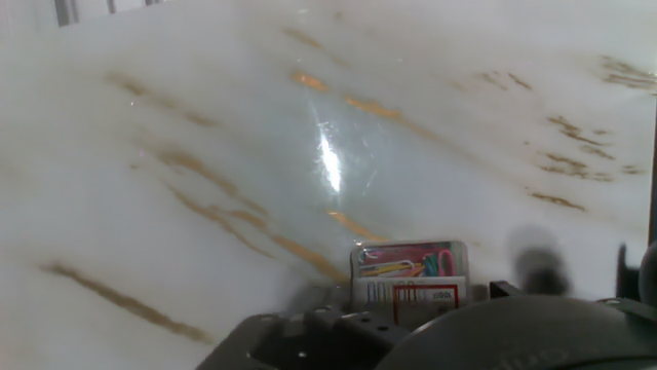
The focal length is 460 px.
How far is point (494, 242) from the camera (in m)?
0.232
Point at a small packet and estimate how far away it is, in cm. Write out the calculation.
Position in the image: (409, 273)
Endpoints: (352, 285), (468, 285)
Size in the image = 468 - 352 = 116 px
Actual size: about 5.1 cm
Distance from the camera = focal length * actual size / size in the image = 460 * 5.1 / 116 = 20.2 cm
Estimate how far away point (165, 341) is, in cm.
22.5
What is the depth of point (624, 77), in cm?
24.0
